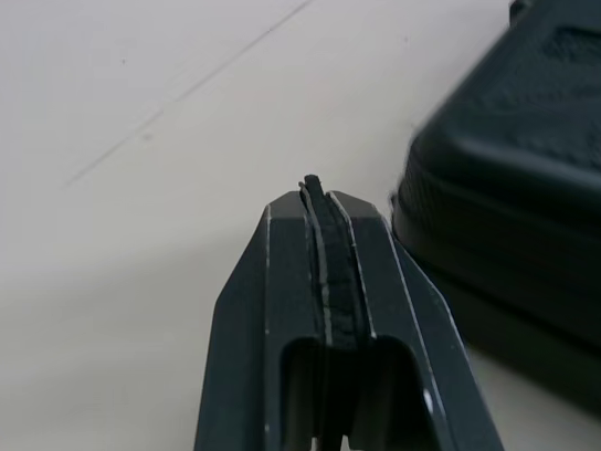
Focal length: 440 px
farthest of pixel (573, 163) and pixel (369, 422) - pixel (573, 163)
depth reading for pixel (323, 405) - 6 cm
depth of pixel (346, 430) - 6 cm
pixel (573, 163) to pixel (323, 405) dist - 7 cm
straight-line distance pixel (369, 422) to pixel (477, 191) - 5 cm
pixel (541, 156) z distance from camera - 9 cm
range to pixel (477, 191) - 9 cm
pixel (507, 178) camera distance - 9 cm
